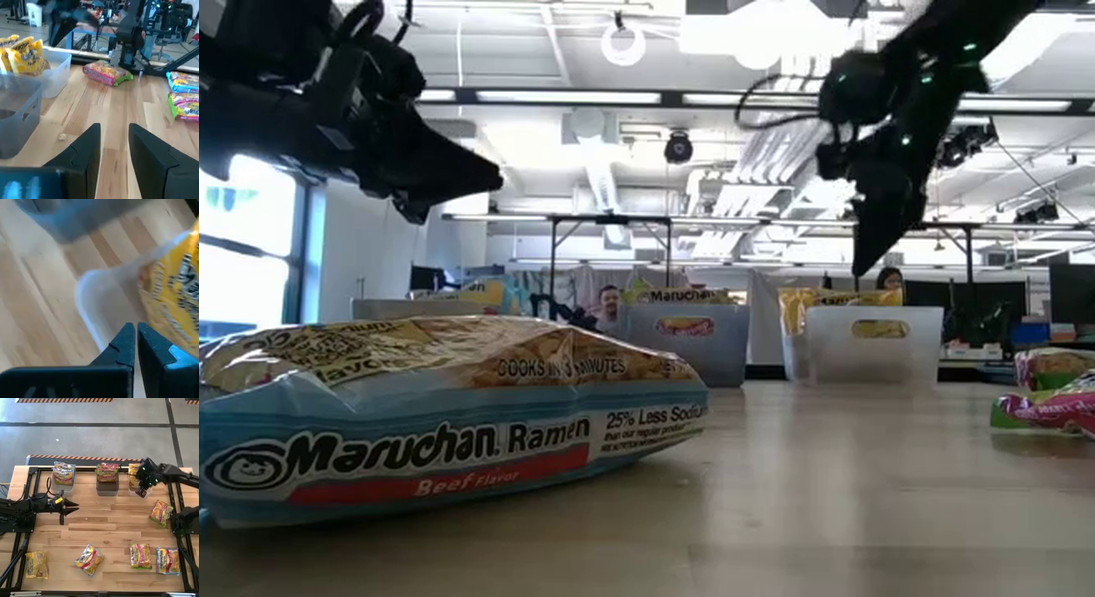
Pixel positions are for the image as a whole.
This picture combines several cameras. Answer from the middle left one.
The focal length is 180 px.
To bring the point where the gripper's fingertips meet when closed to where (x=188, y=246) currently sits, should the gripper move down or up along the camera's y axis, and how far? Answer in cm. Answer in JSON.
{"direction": "up", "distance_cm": 5.9}

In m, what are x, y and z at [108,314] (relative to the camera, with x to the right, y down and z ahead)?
(0.012, 0.020, 0.228)

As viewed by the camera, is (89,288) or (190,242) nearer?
(190,242)

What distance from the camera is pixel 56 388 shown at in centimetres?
3.8

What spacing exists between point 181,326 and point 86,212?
0.607 feet

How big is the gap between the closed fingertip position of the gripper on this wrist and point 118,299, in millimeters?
123

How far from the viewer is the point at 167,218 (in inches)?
9.27

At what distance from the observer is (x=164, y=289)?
16.3cm

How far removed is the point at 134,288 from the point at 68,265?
0.294 feet

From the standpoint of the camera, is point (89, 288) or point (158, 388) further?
point (89, 288)

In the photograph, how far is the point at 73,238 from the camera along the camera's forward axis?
238 mm

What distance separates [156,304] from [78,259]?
11.7 centimetres

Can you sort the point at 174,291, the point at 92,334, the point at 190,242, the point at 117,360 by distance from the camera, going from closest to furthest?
the point at 117,360
the point at 190,242
the point at 174,291
the point at 92,334

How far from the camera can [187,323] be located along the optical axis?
0.16 metres

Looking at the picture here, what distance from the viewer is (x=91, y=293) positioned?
231 millimetres

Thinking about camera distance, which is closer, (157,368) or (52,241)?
(157,368)

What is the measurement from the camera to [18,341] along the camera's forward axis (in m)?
0.23

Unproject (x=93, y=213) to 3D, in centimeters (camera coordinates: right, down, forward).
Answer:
(-0.8, -11.2, 23.9)

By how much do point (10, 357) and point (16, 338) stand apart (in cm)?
2.3

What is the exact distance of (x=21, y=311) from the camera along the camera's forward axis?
0.23 metres

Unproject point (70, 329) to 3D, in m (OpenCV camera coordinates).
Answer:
(-0.035, 0.039, 0.229)

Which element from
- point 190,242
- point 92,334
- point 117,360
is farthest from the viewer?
point 92,334

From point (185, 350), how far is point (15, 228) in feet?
0.82

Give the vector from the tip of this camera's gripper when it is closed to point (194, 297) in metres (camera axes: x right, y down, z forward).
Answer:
(0.058, -0.020, 0.037)

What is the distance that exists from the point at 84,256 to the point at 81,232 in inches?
1.29

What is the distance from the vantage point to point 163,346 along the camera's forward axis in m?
0.07

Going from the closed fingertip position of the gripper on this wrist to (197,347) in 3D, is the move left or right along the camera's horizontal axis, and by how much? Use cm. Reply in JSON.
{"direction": "right", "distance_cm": 6.8}
